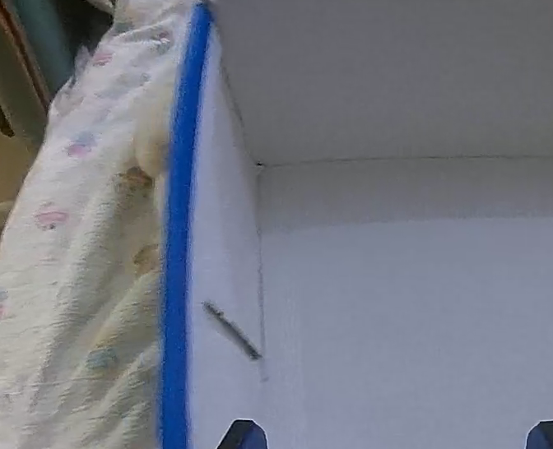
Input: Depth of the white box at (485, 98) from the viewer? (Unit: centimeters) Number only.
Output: 22.4
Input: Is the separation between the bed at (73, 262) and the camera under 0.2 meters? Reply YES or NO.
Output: NO
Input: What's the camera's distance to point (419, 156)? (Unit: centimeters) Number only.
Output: 27.1
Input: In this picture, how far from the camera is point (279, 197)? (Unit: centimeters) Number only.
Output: 27.6
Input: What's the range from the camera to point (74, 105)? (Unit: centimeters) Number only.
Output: 39.7
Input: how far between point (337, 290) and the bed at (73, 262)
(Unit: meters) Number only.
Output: 0.169
